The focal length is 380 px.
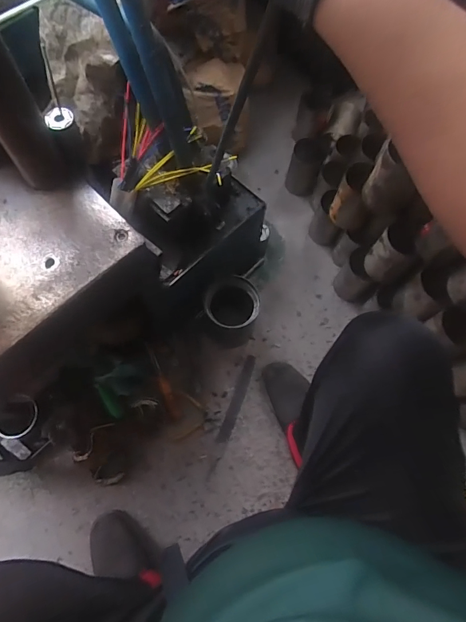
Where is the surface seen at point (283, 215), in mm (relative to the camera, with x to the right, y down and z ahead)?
(142, -268, 1068)

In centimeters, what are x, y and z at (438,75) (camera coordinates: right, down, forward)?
(12.0, -13.8, 22.4)

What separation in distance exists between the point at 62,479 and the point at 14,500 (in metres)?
0.099

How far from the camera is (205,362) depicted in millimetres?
930

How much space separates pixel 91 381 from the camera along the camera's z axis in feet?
2.716

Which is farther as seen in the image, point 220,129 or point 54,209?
point 220,129

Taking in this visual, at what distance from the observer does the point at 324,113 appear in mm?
1092

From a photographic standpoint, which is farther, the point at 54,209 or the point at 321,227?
the point at 321,227

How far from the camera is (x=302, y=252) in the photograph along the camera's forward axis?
106.0 cm

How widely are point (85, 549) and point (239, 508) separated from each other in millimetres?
326

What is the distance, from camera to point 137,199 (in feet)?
2.193

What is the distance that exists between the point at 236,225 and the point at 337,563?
60.1 cm

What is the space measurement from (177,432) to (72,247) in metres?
0.502

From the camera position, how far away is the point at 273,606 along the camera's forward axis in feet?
0.993

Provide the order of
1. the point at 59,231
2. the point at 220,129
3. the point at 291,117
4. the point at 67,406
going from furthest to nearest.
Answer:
the point at 291,117 → the point at 220,129 → the point at 67,406 → the point at 59,231

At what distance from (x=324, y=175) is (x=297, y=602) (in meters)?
0.972

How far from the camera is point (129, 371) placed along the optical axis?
0.851m

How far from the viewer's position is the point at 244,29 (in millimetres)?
1014

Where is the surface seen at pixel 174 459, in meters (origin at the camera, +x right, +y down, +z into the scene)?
(-0.131, 0.331, 0.852)

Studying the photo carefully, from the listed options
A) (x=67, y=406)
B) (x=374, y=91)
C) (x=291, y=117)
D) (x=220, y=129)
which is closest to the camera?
(x=374, y=91)

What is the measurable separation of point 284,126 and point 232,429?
0.918 m

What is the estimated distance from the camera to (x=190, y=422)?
879 mm

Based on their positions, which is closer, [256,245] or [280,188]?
[256,245]
